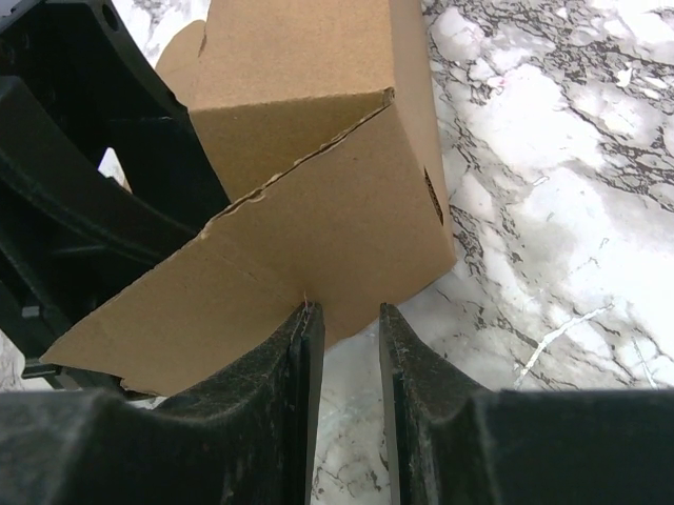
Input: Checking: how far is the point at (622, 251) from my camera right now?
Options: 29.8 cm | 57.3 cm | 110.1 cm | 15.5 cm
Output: 15.5 cm
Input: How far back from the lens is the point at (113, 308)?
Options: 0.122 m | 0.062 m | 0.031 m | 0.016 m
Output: 0.122 m
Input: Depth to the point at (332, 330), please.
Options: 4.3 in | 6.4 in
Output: 6.4 in
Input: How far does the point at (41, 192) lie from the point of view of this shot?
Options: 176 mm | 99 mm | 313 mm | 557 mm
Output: 99 mm
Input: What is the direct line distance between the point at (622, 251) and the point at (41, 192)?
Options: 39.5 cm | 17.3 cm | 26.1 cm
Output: 17.3 cm
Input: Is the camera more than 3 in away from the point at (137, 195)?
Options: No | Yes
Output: Yes
